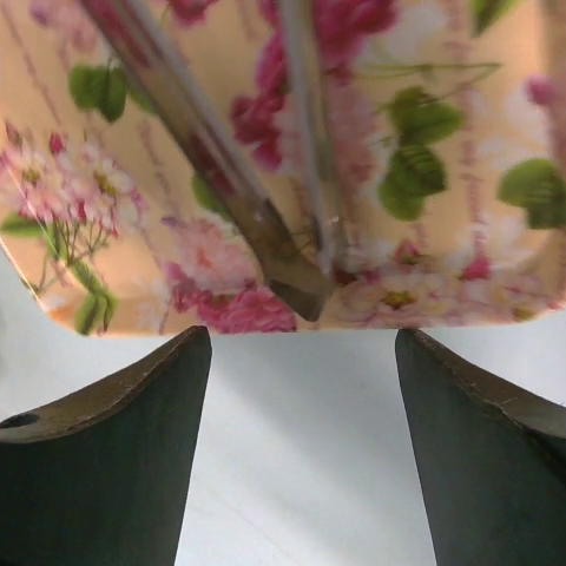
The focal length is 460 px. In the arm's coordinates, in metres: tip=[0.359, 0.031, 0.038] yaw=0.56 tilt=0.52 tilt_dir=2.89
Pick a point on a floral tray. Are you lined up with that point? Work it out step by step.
Floral tray: pixel (469, 105)
Where the gripper would land: (302, 338)
Gap right in the image ≈ 0.040 m
Gap up in the image ≈ 0.071 m
Image right, in the arm's axes = (cos(yaw), sin(yaw)) = (cos(0.56), sin(0.56)) = (0.847, 0.531)
Image up, in the arm's axes = (-sin(yaw), cos(yaw)) = (-0.531, 0.847)
Move = gap right · image right + gap up · image up = 0.040 · (0.847, 0.531) + 0.071 · (-0.531, 0.847) = (-0.004, 0.081) m
New position = tip + move = (0.359, 0.031) + (-0.004, 0.081) = (0.355, 0.112) m
Distance to move = √((-0.004)² + 0.081²) = 0.081 m
Lined up (within 0.02 m)? 0.081 ≥ 0.02, so no
